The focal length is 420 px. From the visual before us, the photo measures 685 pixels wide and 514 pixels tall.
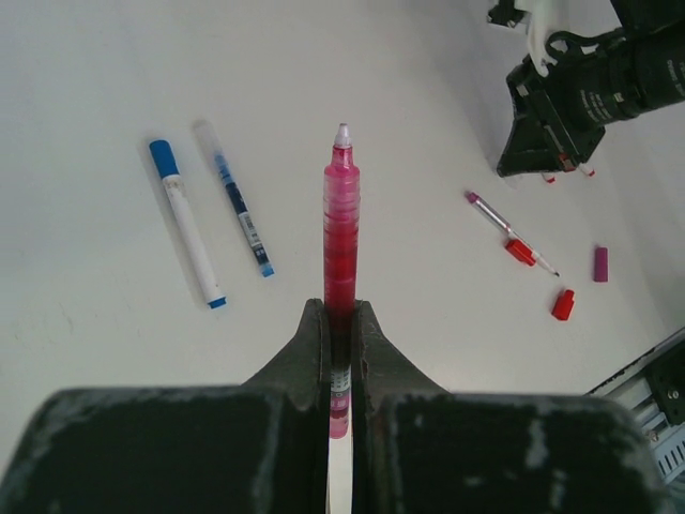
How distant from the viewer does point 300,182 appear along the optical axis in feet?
1.251

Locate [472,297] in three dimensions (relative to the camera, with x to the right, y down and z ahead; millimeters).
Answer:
(127, 39, 418)

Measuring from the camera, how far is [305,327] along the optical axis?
0.114m

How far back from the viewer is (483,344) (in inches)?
16.28

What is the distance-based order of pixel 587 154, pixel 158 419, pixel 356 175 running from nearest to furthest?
pixel 158 419, pixel 356 175, pixel 587 154

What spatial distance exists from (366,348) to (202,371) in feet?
0.885

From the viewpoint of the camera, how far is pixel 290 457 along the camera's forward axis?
0.138ft

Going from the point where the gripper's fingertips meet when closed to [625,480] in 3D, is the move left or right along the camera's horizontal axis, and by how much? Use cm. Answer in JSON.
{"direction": "right", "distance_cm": 2.3}

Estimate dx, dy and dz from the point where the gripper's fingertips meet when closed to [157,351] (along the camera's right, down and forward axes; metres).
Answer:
(-0.144, 0.054, 0.173)

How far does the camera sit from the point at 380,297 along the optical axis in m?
0.388

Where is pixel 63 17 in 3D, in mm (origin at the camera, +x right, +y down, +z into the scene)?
(-233, -198, 340)

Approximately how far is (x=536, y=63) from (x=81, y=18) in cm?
37.5

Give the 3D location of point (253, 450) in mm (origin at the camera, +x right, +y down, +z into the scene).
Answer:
(-7, 15, 32)

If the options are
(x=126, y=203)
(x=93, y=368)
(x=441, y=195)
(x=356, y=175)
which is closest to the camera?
(x=356, y=175)

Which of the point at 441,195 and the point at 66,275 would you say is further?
the point at 441,195

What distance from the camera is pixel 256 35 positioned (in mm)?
391

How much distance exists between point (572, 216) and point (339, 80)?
30.3 cm

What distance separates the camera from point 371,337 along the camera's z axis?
0.346 ft

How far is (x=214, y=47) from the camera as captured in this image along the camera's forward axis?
0.376 metres

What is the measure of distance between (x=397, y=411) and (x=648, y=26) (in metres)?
0.344

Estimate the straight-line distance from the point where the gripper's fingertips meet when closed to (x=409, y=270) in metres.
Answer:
0.260

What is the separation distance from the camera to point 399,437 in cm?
3.3

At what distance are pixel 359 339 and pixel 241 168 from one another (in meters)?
0.296

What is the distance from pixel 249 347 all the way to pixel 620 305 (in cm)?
42.0

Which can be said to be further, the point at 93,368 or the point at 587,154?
the point at 587,154

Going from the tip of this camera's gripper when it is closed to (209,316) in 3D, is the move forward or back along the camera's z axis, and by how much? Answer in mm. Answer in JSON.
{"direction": "forward", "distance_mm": 189}

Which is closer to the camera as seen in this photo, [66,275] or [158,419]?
[158,419]
